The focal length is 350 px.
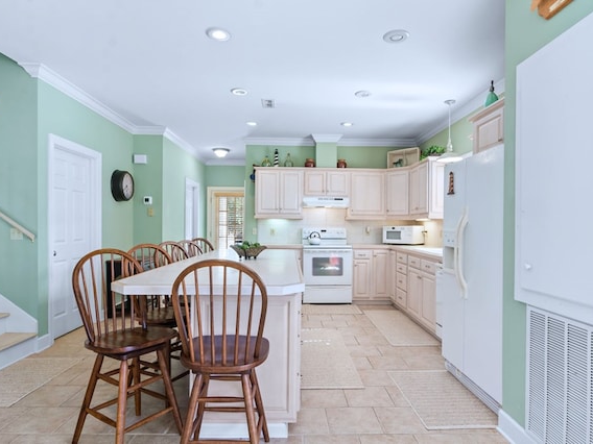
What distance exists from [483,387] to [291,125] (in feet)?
13.4

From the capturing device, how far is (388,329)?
410 centimetres

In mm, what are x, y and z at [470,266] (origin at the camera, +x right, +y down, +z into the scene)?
(1254, 320, 2532)

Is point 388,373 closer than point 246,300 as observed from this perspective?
No

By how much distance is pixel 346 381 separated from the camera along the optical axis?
2.71m

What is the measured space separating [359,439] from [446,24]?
2824mm

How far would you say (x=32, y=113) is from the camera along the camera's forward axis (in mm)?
3373

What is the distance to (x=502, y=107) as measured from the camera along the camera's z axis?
92.5 inches

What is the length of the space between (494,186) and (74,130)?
416 centimetres

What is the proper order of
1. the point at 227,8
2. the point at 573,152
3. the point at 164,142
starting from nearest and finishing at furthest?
the point at 573,152, the point at 227,8, the point at 164,142

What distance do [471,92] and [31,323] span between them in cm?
503

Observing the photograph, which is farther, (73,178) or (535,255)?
(73,178)

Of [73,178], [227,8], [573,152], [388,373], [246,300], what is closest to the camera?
[573,152]

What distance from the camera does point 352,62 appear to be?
10.4 ft

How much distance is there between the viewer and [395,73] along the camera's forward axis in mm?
3409

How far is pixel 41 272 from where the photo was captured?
3418 millimetres

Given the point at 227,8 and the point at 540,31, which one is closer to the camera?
the point at 540,31

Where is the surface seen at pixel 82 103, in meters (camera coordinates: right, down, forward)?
(-2.43, -1.35, 4.08)

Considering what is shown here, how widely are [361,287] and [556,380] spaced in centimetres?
383

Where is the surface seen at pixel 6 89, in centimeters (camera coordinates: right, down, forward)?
(-273, -125, 339)

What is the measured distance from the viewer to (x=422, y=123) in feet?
16.6

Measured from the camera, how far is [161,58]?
3.15 metres

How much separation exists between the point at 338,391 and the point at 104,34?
3.23 meters
